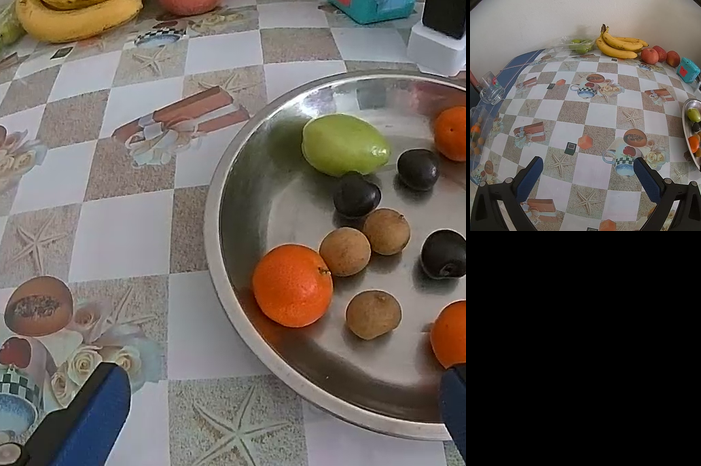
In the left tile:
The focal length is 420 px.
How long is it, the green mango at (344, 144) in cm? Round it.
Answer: 5
